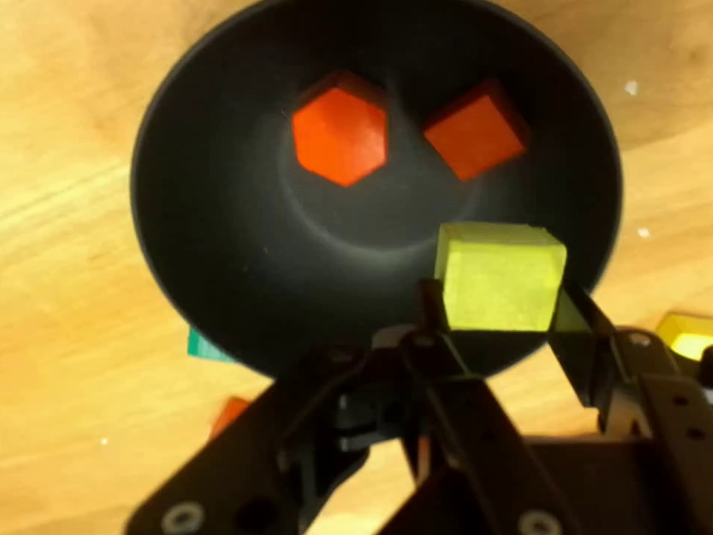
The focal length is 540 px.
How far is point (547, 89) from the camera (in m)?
0.19
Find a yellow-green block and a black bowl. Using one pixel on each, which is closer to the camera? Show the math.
Yellow-green block: pixel (503, 287), depth ≈ 15.6 cm
Black bowl: pixel (212, 200), depth ≈ 23.0 cm
Comparison: 15.6 < 23.0
Answer: yellow-green block
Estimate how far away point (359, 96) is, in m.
0.20
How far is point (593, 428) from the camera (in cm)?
37.0
